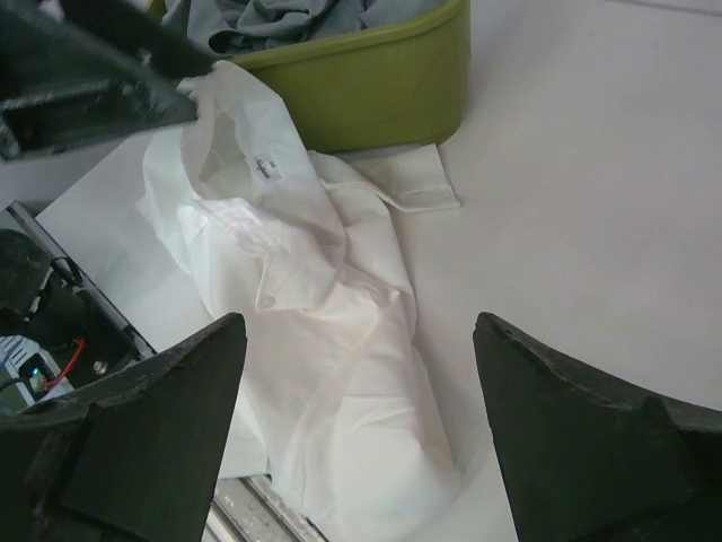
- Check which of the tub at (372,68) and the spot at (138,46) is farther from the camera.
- The tub at (372,68) is farther.
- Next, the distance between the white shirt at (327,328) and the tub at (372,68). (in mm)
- Best guess: 244 mm.
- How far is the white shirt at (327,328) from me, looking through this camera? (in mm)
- 396 mm, roughly.
